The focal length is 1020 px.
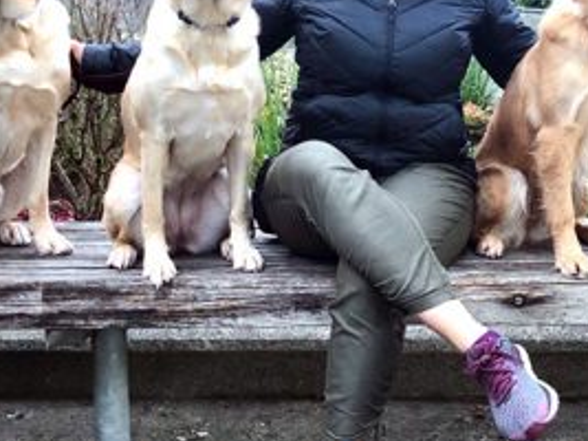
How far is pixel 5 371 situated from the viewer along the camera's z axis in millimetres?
3639

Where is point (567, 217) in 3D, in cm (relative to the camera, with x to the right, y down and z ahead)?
(76, -1, 277)

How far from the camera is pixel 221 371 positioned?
357cm

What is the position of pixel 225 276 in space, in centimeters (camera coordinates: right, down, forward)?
(-18, 15, 276)

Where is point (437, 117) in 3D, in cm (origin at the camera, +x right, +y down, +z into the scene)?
(41, -30, 291)

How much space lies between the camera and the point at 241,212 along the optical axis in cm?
297

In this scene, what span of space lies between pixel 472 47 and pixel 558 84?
388 mm

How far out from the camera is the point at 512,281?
259cm

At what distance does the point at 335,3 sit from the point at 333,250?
2.37 feet

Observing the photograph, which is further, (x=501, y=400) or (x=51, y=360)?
(x=51, y=360)

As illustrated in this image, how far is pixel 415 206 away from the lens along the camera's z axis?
2734 millimetres

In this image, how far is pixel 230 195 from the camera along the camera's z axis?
3.04 meters

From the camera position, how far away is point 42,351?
11.8 feet

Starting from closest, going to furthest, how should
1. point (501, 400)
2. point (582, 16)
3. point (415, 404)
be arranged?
point (501, 400) < point (582, 16) < point (415, 404)

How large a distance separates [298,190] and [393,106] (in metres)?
0.43

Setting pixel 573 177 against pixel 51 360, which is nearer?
pixel 573 177

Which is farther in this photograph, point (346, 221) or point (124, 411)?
point (124, 411)

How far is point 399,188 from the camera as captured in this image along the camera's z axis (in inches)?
110

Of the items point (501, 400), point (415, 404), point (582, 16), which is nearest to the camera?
point (501, 400)

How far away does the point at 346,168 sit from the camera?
259cm

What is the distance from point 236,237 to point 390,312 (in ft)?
2.16

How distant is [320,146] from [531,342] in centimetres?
121

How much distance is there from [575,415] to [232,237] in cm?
130
